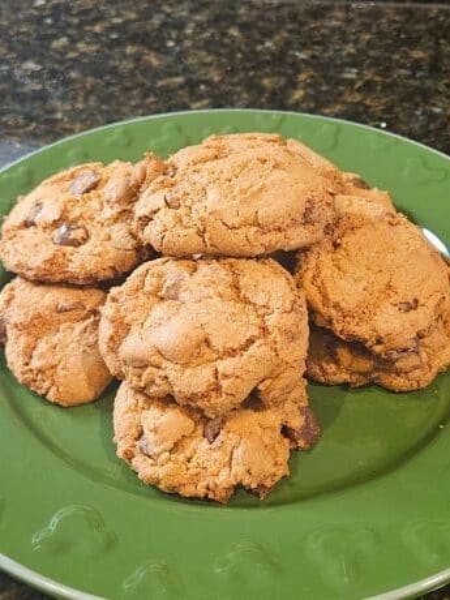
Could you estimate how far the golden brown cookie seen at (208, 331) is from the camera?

437 millimeters

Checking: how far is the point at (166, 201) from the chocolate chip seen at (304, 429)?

102 millimeters

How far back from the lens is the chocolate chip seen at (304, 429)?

457 millimeters

